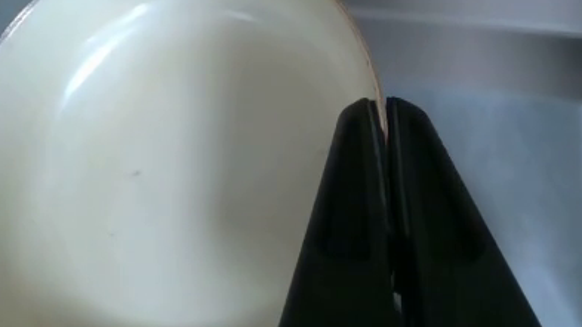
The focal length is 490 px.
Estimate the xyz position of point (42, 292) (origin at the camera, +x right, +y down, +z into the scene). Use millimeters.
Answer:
(-75, 39, 160)

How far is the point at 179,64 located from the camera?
0.544 feet

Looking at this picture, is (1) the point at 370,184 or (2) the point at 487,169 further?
(2) the point at 487,169

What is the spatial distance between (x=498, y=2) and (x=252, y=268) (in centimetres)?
39.4

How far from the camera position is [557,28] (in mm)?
408

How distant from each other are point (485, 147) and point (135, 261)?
75.2 centimetres

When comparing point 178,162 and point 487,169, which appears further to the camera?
point 487,169

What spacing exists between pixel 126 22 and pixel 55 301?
3.60 inches

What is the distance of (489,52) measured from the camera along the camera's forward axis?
0.694 metres

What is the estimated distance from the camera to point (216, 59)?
16.1cm

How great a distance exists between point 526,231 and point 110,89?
775 millimetres

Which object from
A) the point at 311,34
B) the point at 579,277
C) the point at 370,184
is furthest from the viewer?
the point at 579,277

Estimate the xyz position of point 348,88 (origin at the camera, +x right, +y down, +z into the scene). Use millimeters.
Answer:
(17, -22, 136)

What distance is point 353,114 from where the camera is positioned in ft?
0.357

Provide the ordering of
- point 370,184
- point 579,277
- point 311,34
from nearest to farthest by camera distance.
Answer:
point 370,184 → point 311,34 → point 579,277

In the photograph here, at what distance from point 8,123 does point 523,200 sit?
2.585 ft

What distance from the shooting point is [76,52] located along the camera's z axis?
169 millimetres

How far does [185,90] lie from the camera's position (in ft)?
0.542

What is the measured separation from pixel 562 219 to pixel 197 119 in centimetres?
77.0

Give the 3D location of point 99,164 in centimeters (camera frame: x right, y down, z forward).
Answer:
(-6.3, 0.0, 17.0)

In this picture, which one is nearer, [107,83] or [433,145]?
[433,145]

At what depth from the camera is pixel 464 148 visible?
0.820m

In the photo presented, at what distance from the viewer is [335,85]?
0.460ft
